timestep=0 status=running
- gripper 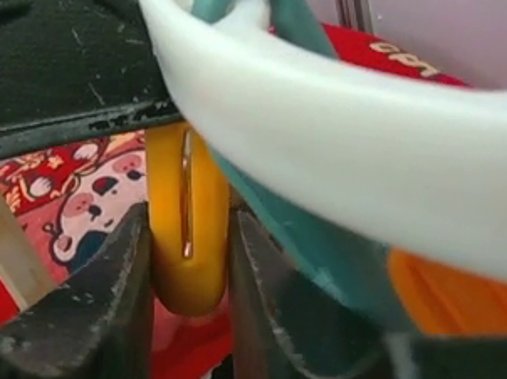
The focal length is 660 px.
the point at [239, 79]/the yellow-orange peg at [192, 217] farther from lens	the yellow-orange peg at [192, 217]
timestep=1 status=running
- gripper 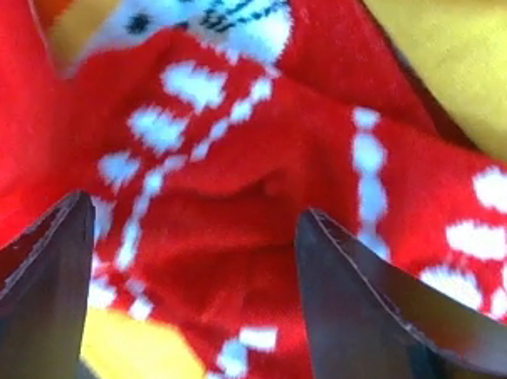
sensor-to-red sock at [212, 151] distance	151 millimeters
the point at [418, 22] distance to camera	149 millimeters
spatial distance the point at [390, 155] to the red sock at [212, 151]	41 millimeters
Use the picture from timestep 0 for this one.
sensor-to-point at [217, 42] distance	75 millimeters
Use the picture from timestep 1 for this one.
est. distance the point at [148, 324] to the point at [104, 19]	77 millimeters
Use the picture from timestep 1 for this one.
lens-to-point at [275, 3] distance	151 millimeters
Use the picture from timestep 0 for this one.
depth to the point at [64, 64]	104 millimeters
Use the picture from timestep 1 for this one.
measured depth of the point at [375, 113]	155 millimeters
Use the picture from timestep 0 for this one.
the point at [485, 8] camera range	651 millimeters
